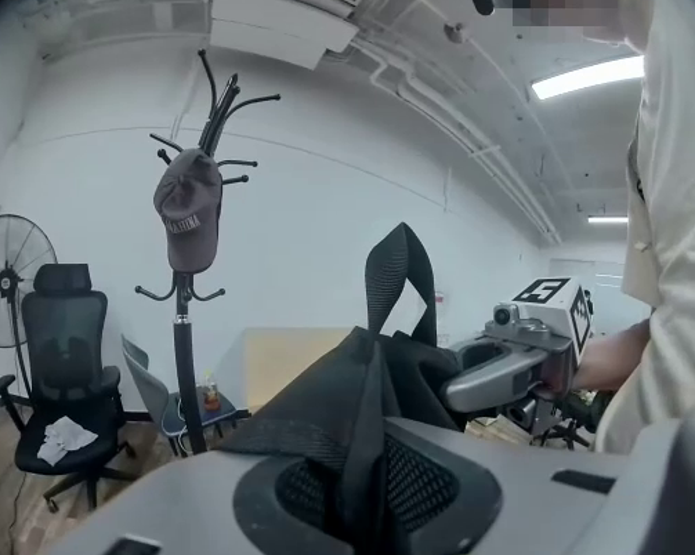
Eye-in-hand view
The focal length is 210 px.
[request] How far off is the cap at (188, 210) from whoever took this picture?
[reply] 0.37 m
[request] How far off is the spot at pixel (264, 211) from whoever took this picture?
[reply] 1.44 m
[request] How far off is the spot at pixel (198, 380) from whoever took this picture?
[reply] 1.19 m
